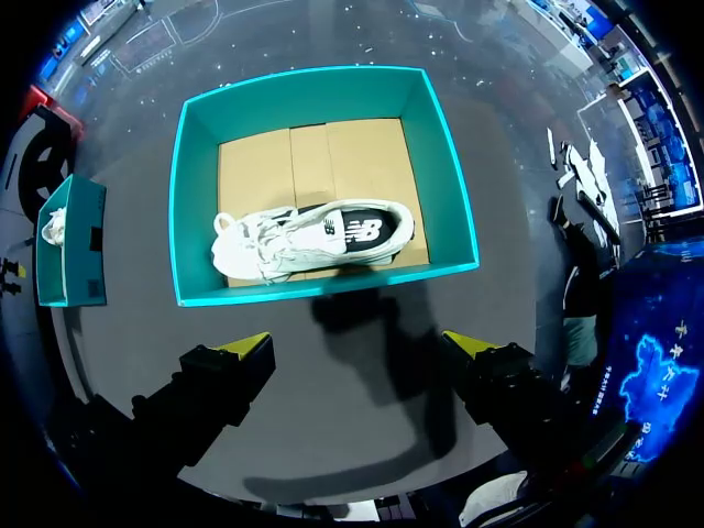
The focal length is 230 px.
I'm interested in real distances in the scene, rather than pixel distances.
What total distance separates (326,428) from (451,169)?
0.487 m

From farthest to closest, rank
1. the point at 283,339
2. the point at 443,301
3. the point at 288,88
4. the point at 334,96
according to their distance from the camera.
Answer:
1. the point at 443,301
2. the point at 283,339
3. the point at 334,96
4. the point at 288,88

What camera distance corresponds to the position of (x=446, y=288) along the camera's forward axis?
39.4 centimetres

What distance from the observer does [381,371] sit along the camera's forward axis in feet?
1.222

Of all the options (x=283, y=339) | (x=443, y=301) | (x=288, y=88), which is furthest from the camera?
(x=443, y=301)

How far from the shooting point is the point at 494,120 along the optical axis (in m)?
0.436

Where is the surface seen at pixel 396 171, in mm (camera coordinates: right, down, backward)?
(69, -146, -391)

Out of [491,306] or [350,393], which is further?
[491,306]

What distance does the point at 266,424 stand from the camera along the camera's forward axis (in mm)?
342

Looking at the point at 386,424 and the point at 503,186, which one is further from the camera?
the point at 503,186

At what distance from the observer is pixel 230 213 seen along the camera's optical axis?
1.166 feet

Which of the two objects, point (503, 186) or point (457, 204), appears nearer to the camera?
point (457, 204)

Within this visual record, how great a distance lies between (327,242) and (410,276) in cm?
10.2

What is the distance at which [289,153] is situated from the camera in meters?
0.371

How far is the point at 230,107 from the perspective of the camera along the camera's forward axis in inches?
10.73

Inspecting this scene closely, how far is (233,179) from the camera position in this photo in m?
0.358

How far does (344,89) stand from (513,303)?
516mm

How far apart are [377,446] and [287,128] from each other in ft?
2.137

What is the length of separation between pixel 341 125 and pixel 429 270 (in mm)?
304

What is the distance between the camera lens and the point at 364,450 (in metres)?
0.357

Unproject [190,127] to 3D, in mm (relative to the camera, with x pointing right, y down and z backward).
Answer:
(-250, -191, -246)

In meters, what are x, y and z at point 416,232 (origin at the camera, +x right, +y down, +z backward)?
(0.101, -0.036, -0.390)

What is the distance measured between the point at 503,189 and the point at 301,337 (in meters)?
0.498
